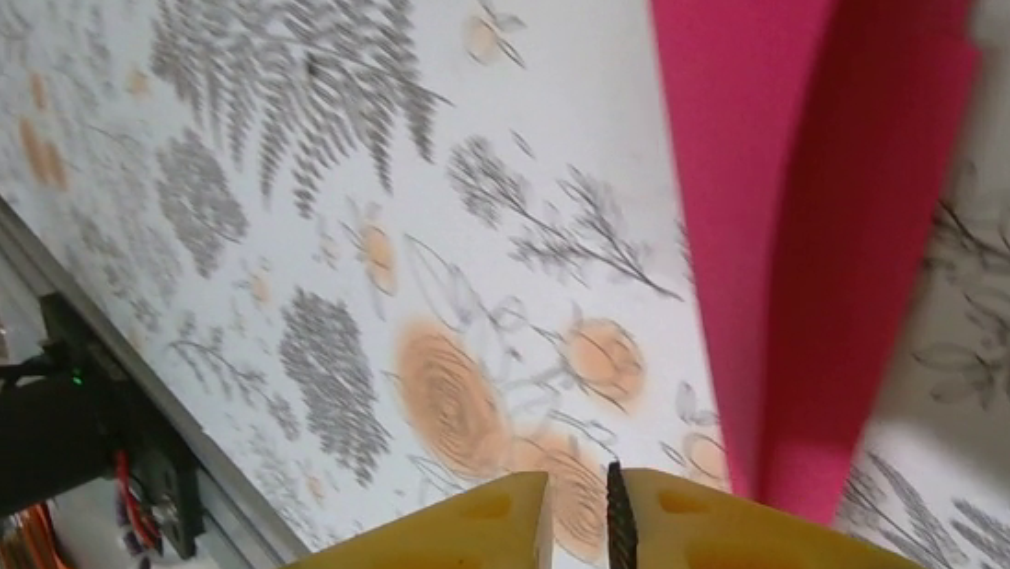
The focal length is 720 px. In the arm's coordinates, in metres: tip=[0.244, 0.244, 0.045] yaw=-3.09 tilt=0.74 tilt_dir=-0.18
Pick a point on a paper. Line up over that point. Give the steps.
Paper: pixel (812, 118)
Where the gripper would land: (716, 403)
Offset right in the picture ≈ 0.013 m
Offset up in the picture ≈ 0.046 m
Picture right, in the arm's axes = (cos(yaw), sin(yaw)) = (cos(-3.09), sin(-3.09)) = (-0.999, -0.052)
Picture up, in the arm's axes = (-sin(yaw), cos(yaw)) = (0.052, -0.999)
Move = offset right * picture right + offset up * picture up = 0.013 * (-0.999, -0.052) + 0.046 * (0.052, -0.999) = (-0.011, -0.047) m
Goal = tip + move = (0.244, 0.244) + (-0.011, -0.047) = (0.233, 0.197) m
Distance to move = sqrt((-0.011)^2 + (-0.047)^2) = 0.048 m
Lined up already (within 0.02 m)? 0.048 >= 0.02, so no
